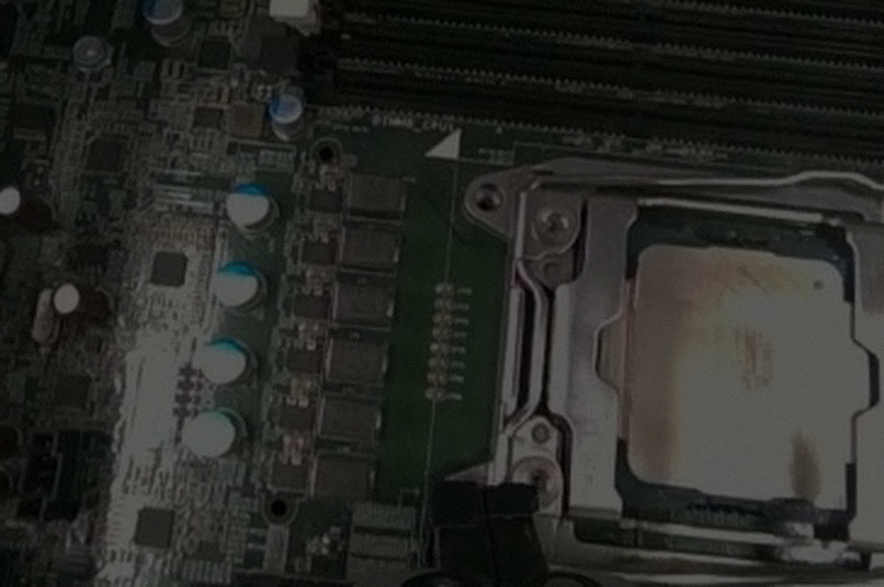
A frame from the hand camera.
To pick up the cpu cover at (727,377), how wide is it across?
About 4.6 cm

